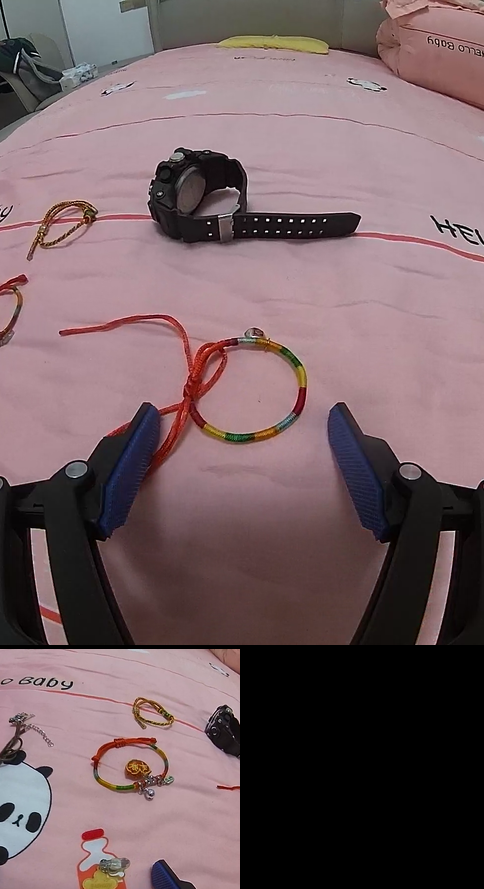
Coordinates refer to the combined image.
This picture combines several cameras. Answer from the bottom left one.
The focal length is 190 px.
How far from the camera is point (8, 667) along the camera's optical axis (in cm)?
28.4

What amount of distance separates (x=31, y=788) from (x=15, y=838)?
0.132 ft

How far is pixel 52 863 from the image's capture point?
9.9 cm

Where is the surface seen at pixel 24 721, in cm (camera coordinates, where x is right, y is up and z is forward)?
(-9.6, 5.3, 18.0)

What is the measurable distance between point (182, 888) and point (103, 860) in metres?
0.051

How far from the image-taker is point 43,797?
0.127 meters

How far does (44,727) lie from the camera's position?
0.177 m

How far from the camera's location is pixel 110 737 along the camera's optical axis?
7.27 inches

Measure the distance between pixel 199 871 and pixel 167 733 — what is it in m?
0.147

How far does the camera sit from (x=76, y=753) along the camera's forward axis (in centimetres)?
16.2

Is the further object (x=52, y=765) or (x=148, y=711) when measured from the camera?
(x=148, y=711)

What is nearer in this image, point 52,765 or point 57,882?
point 57,882

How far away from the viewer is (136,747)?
7.19 inches

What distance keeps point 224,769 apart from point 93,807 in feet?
0.522

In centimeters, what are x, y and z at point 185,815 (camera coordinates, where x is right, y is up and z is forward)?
(5.3, -3.4, 14.4)

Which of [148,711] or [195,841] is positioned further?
[148,711]

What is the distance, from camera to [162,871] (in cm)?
9.5
